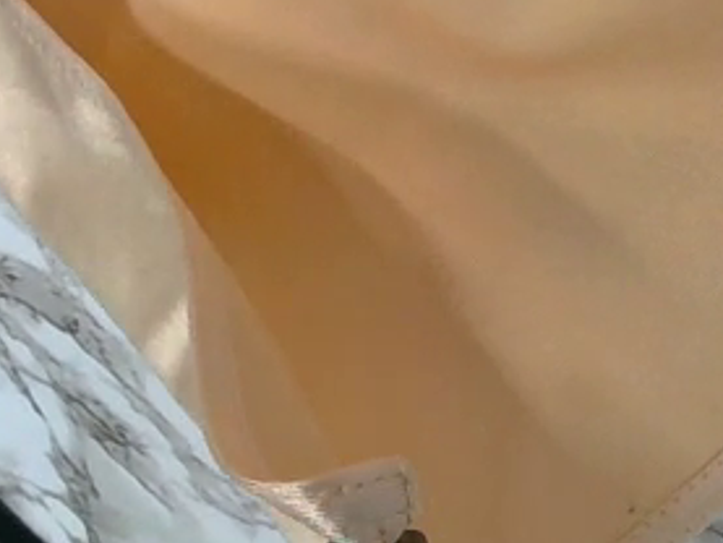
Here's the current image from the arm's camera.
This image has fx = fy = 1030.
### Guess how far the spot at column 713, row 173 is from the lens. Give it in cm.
approx. 15.8 cm

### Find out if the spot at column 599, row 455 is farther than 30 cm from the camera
no

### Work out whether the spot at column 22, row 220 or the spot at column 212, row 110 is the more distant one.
the spot at column 22, row 220

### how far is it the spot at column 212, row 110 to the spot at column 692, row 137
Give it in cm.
approx. 9.3 cm

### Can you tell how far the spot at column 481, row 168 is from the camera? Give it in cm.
approx. 18.0 cm

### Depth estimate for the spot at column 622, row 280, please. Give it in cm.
approx. 17.1 cm

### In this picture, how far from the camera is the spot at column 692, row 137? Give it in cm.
approx. 15.8 cm

